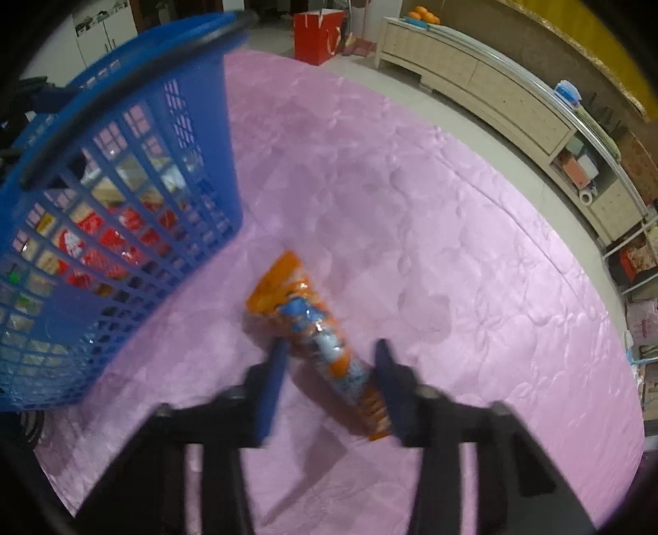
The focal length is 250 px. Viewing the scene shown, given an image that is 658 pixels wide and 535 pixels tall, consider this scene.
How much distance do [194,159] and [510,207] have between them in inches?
9.12

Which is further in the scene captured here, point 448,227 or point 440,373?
point 448,227

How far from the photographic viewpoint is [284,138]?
0.18 metres

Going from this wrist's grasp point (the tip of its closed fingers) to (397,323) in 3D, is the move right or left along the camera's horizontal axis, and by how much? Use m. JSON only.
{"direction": "right", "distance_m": 0.035}

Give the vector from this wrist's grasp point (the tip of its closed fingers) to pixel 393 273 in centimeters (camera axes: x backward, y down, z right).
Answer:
(-1.3, -4.0, 3.6)

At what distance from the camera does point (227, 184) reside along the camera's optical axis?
0.11 metres

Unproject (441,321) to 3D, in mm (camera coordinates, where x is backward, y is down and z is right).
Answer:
(-133, 23, 64)

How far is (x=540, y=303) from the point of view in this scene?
141 mm

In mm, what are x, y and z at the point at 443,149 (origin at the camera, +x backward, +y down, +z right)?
(-189, -118, 102)

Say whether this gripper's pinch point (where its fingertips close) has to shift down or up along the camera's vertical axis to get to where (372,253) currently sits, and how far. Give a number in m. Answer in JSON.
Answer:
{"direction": "up", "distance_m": 0.052}

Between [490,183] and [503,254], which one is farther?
[490,183]

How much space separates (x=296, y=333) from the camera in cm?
10.4

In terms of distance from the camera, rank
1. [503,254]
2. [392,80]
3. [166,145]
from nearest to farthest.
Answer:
1. [166,145]
2. [503,254]
3. [392,80]

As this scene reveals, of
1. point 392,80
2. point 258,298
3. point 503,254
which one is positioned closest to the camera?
point 258,298

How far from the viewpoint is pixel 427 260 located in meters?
0.15

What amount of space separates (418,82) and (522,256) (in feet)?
4.65

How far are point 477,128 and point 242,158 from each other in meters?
1.26

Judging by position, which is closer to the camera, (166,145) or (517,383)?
(166,145)

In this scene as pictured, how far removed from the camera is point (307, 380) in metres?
0.12

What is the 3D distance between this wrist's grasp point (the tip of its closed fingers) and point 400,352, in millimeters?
36

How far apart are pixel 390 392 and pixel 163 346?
0.12 m

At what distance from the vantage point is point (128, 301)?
0.10 metres

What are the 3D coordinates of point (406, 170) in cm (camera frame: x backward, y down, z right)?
(-17.3, -8.3, 5.9)

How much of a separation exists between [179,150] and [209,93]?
25 millimetres

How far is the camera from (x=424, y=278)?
14.2 cm

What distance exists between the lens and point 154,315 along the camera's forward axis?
0.406ft

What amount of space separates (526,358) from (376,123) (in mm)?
226
